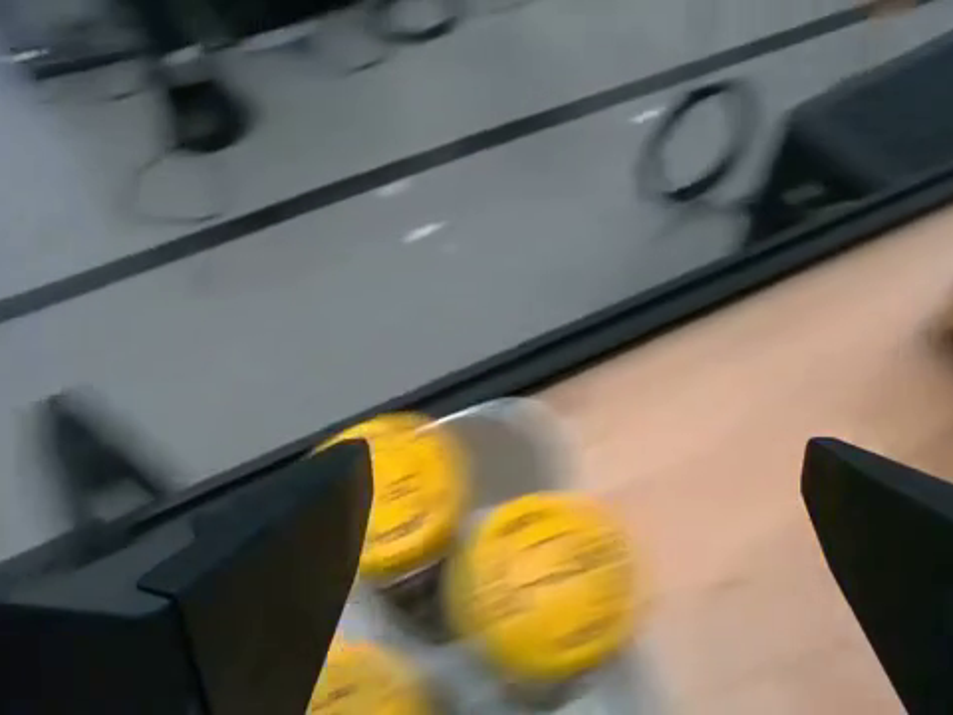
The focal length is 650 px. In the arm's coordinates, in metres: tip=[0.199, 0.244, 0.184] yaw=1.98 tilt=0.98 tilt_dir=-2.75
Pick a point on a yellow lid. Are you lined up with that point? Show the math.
Yellow lid: pixel (543, 569)
Where the gripper would land if lowered straight down: (558, 600)
Error right in the picture ~ -0.004 m
Error up in the picture ~ 0.008 m
Picture right, in the arm's axes = (cos(yaw), sin(yaw)) = (cos(1.98), sin(1.98)) = (-0.398, 0.917)
Picture up, in the arm's axes = (-sin(yaw), cos(yaw)) = (-0.917, -0.398)
Move = error right * picture right + error up * picture up = -0.004 * (-0.398, 0.917) + 0.008 * (-0.917, -0.398) = (-0.006, -0.007) m
Goal = tip + move = (0.199, 0.244) + (-0.006, -0.007) = (0.193, 0.237) m
Distance to move = sqrt((-0.006)**2 + (-0.007)**2) = 0.009 m
Lined up (within 0.02 m)? 0.009 < 0.02, so yes
